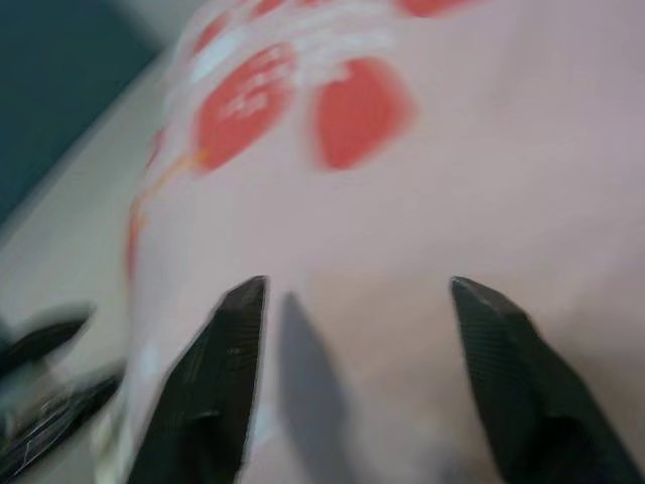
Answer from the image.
is point 298,327 nearer to camera compared to point 209,432
Answer:
no
Which sits closer to the camera, point 554,410 or point 216,102, in this frame?
Answer:
point 554,410
Tell me how far into the scene point 444,96 sits, measured from the camera.
Answer:
15 cm
Range to point 347,38?
Answer:
20 cm
